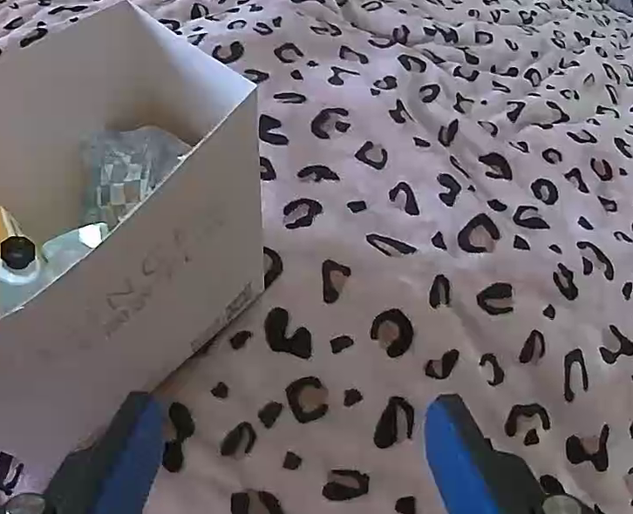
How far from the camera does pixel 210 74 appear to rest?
0.758ft

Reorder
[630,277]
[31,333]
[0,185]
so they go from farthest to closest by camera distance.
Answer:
[630,277] > [0,185] > [31,333]

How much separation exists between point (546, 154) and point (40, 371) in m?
0.502

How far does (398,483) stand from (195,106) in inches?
10.08

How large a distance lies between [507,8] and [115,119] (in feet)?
2.257

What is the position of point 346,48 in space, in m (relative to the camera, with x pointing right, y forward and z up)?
(0.036, 0.576, 0.236)

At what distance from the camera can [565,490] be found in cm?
33.4

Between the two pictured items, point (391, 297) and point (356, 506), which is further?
point (391, 297)

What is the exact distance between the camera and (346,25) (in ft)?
1.980

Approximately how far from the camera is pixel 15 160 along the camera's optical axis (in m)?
0.256

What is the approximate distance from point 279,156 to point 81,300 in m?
0.294

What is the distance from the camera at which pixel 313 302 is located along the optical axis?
37.8 centimetres

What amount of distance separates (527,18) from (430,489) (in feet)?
2.295

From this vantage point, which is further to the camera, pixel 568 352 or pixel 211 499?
pixel 568 352

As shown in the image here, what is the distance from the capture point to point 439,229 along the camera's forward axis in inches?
17.27

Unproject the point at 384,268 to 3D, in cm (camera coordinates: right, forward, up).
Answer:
(5.1, 40.0, -0.9)

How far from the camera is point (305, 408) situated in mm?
342

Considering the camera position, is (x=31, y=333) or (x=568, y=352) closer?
(x=31, y=333)

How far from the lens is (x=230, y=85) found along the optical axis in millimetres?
225

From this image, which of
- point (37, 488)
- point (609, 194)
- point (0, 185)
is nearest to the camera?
point (0, 185)

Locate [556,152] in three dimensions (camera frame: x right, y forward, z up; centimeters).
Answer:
(25.4, 52.0, 10.9)

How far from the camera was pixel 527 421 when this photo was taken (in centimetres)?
35.3

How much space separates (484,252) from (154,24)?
1.000 ft
